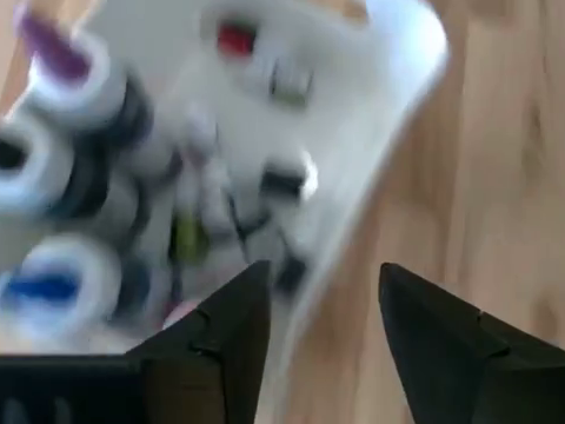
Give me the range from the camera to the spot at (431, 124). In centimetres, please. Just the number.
23.8

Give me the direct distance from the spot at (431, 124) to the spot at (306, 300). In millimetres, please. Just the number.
136

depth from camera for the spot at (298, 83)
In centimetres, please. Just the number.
22.4

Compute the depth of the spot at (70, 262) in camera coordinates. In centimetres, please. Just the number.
11.1

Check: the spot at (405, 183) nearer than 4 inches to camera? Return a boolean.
False

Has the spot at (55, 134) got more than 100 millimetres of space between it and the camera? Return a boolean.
True

